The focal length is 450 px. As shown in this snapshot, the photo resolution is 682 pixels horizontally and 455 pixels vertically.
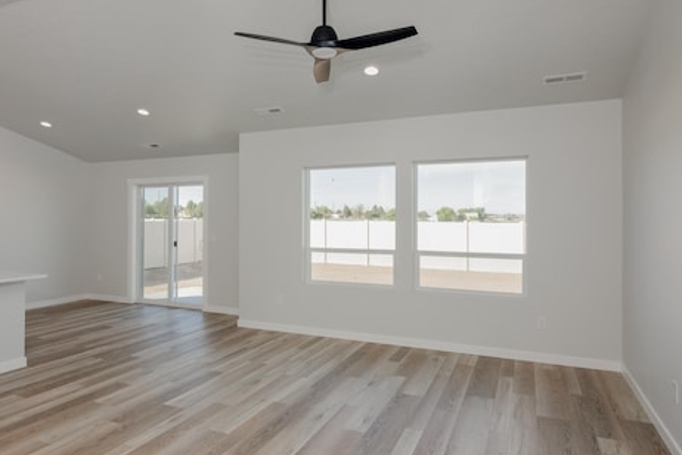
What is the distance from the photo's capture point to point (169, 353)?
4.84m

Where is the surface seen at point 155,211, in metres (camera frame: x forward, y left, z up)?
(7.76, 3.34, 0.28)

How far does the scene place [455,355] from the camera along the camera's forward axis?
5.05m

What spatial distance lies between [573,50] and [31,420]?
203 inches

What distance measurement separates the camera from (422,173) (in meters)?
5.46

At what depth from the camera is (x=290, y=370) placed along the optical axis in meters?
4.43

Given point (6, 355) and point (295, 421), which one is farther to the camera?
point (6, 355)

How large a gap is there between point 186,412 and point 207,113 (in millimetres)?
3639

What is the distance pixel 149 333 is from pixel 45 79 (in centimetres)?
333

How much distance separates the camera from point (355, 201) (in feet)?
19.1

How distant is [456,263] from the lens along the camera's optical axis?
207 inches

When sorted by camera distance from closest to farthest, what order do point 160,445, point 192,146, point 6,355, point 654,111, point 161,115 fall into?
1. point 160,445
2. point 654,111
3. point 6,355
4. point 161,115
5. point 192,146

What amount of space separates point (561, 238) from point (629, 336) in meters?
1.07

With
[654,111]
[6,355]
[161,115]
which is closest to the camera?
[654,111]

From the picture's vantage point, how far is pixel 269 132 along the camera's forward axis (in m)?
6.04

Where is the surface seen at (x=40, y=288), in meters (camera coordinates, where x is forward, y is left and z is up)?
(7.25, 5.13, -1.04)

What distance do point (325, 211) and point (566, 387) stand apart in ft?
10.9

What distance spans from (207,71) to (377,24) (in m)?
1.94

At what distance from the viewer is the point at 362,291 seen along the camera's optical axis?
221 inches

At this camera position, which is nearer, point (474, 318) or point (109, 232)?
point (474, 318)

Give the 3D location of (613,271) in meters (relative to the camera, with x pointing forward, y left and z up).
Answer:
(4.62, -2.67, -0.43)

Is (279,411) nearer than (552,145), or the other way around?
(279,411)

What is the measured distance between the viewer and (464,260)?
524 cm
